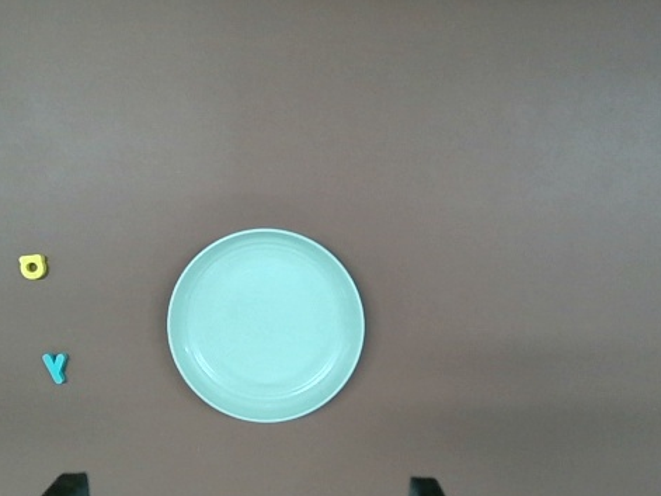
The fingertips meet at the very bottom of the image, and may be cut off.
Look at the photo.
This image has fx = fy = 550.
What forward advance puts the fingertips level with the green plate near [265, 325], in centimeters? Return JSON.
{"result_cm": 40.6}
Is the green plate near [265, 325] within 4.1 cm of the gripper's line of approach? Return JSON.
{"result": true}
